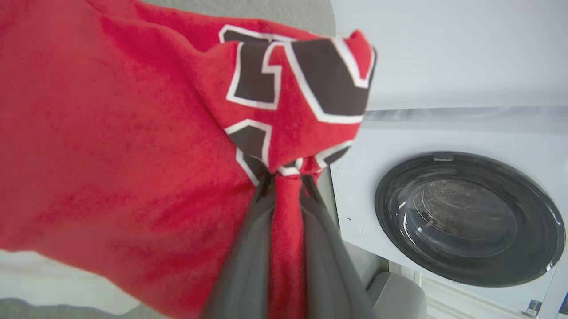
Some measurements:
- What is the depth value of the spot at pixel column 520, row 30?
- 38.8 cm.
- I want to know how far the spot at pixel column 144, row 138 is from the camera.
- 11.0 cm.
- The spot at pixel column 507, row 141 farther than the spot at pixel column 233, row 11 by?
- 22.7 cm.
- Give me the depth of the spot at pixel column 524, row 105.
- 42.1 cm.
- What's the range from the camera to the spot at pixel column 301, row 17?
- 24.3 cm.
